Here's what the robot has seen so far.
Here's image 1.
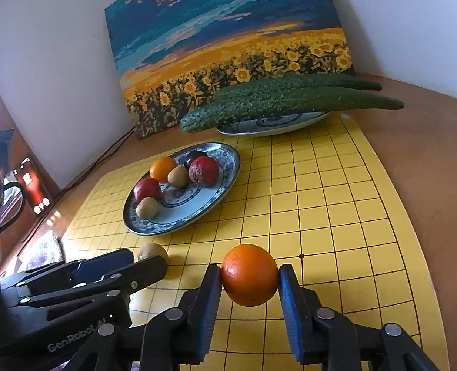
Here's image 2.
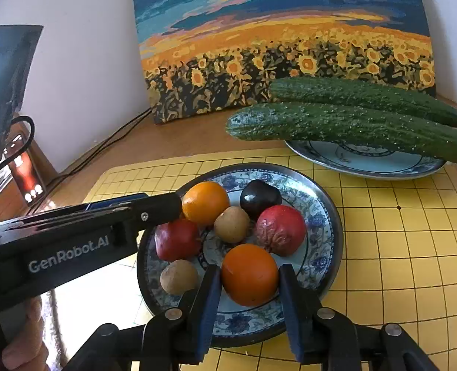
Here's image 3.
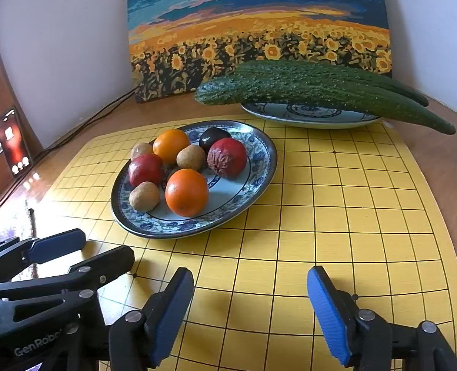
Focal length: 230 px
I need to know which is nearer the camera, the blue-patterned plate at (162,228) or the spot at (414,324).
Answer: The spot at (414,324)
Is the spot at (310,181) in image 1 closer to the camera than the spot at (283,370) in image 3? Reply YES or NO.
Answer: NO
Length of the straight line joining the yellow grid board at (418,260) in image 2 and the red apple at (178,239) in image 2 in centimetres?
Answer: 16.4 centimeters
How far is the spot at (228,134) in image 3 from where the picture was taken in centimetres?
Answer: 20.1 centimeters
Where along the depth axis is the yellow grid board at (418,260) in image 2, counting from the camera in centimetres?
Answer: 10.7 centimeters
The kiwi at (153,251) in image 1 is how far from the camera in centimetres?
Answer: 17.3 centimeters
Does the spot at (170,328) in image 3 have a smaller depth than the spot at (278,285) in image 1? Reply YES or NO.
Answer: YES
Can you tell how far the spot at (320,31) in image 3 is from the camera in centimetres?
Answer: 30.3 centimeters
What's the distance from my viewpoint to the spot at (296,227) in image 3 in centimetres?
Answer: 14.6 centimeters
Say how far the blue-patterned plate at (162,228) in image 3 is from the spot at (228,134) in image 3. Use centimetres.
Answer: 9.9 centimeters
